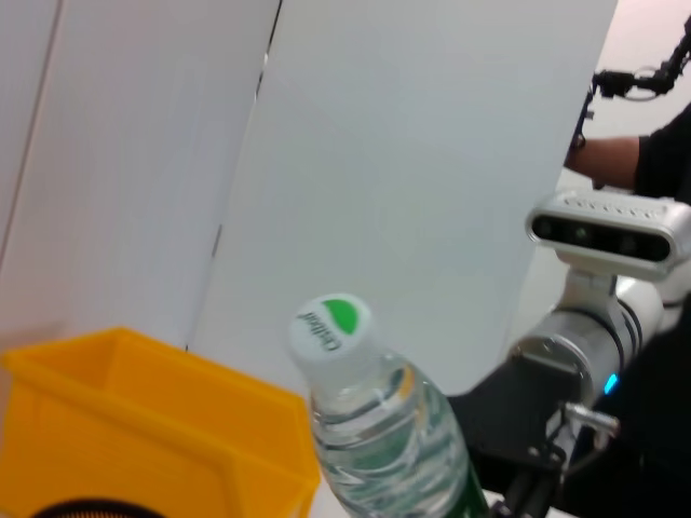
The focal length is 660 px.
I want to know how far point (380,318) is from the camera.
About 85.3 cm.

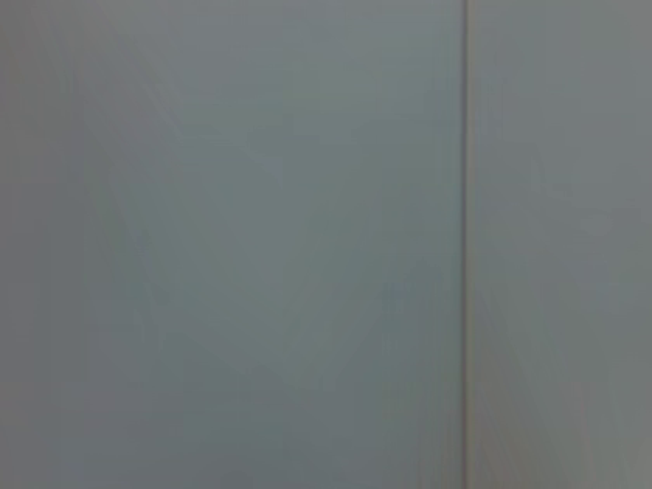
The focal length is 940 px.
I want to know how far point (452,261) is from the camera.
About 63.2 cm.

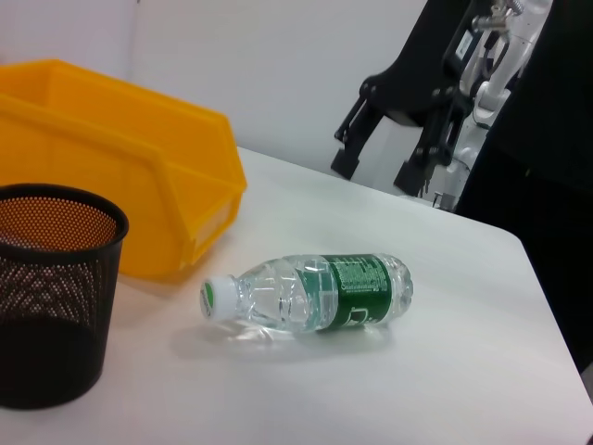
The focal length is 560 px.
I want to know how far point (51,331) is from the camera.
About 30.5 cm.

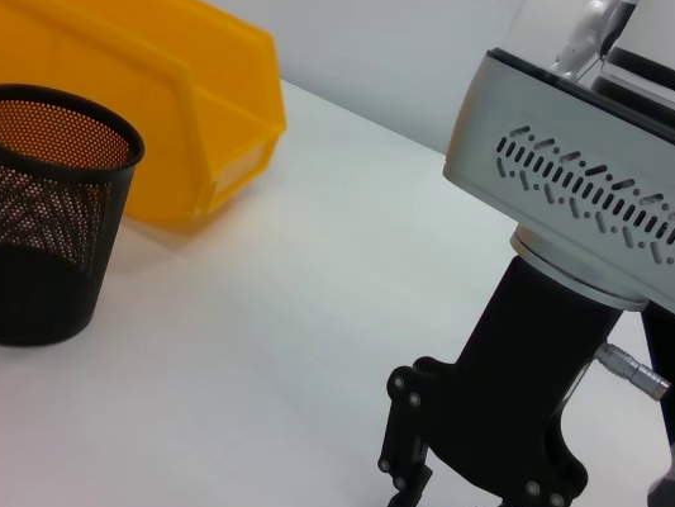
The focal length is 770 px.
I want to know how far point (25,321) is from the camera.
About 36.6 cm.

